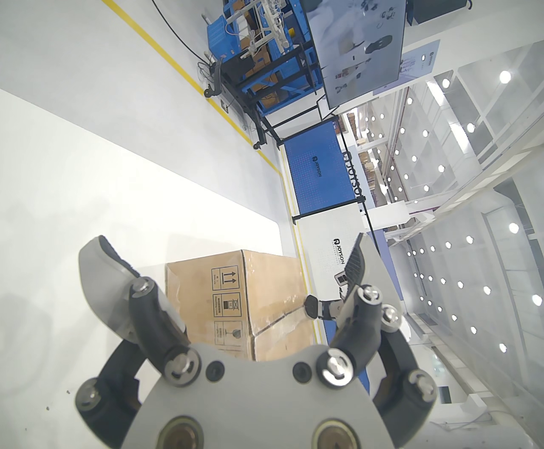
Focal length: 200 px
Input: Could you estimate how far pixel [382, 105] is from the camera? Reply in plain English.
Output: About 4.65 m from the camera.
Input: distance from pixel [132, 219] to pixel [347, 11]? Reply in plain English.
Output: The distance is about 2.34 m.
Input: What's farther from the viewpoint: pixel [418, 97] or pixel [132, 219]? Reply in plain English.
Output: Pixel [418, 97] sits farther back.
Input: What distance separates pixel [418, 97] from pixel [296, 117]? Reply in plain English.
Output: I get 3.32 m.
